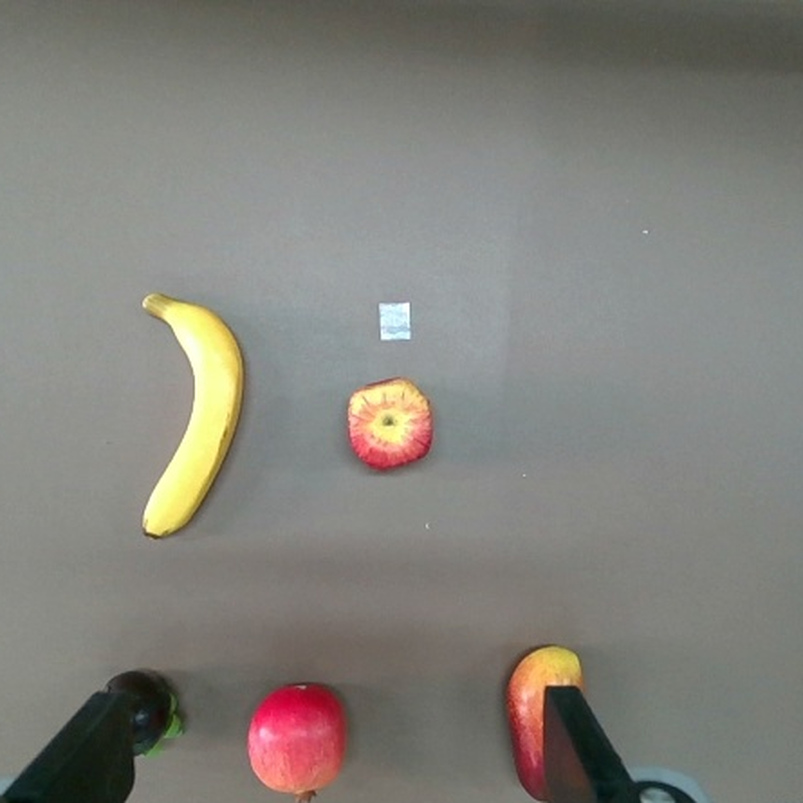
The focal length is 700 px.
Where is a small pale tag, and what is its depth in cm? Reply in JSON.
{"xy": [394, 314], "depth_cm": 56.5}
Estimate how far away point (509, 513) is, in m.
0.572
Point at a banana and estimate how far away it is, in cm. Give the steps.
Location: (210, 347)
Edges: (193, 305), (193, 513)
Span in the image = 513 − 305 = 208 px
Physical span ≈ 16.1 cm
Distance from the camera = focal length × physical span ÷ span in the image = 700 × 16.1 ÷ 208 = 54.2 cm
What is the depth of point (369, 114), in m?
0.557
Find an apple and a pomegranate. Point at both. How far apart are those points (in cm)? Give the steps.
Apple: at (390, 414), depth ≈ 50.9 cm
Pomegranate: at (298, 726), depth ≈ 51.6 cm
Difference in the image plane ≈ 24.1 cm
Depth difference = 51.6 − 50.9 = 0.7 cm
Total distance = √(difference in the image plane² + depth difference²) = √(24.1² + 0.7²) = 24.1 cm
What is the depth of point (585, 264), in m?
0.565
